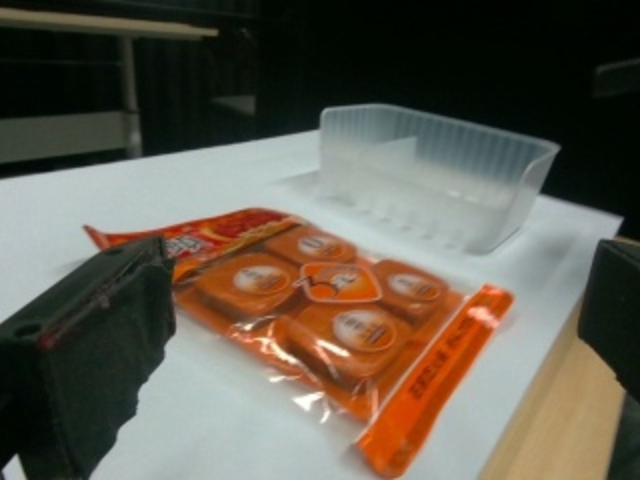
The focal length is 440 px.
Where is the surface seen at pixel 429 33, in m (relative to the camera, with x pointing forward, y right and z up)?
(1.264, 0.322, 0.611)

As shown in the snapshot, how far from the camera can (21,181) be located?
0.455 m

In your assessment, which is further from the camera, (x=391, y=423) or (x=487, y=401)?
(x=487, y=401)

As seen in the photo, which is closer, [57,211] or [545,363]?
[545,363]

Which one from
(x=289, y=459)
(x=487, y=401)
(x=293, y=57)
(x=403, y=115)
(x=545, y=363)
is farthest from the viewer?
(x=293, y=57)

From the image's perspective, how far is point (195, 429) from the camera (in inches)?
8.16

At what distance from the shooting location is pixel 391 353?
24.0 centimetres

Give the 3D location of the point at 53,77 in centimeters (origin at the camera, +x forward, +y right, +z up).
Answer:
(177.5, -107.2, 65.6)

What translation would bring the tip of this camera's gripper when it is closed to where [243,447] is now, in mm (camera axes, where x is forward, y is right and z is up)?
(88, -49, -88)

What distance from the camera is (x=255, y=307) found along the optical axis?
0.264m

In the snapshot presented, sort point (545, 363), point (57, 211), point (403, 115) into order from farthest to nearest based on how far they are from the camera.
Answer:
point (403, 115) > point (57, 211) > point (545, 363)

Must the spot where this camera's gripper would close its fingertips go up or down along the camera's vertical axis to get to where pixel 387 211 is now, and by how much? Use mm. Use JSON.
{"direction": "up", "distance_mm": 38}

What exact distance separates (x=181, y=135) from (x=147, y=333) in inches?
105.89

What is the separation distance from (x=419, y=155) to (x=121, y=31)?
3.500 feet

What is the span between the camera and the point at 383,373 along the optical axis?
23.0cm

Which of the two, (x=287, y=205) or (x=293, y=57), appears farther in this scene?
(x=293, y=57)

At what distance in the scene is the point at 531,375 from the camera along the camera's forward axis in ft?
0.863

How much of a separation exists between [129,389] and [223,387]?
0.164 m

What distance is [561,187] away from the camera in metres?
1.046

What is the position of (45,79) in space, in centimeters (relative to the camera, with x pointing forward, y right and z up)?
(175.9, -109.3, 64.2)

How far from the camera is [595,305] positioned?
8.6 centimetres

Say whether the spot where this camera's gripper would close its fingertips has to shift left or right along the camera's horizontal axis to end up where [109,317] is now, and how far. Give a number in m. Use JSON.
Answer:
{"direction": "left", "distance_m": 0.048}

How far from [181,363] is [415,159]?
408 mm

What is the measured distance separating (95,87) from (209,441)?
206.7 centimetres

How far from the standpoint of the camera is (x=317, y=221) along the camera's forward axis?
17.31 inches

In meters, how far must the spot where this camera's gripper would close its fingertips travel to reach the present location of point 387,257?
0.277

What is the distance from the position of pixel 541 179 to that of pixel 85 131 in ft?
5.840
